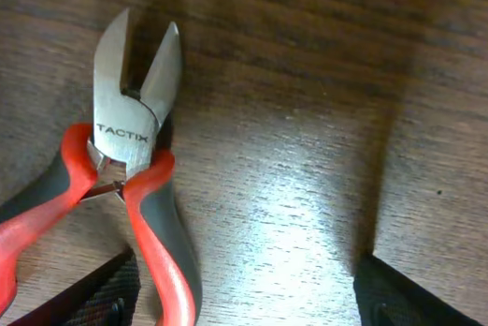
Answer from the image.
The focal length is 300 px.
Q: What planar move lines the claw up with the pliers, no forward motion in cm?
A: Roughly 2.6 cm to the left and 4.9 cm up.
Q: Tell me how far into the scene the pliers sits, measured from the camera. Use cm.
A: Around 6.2 cm.
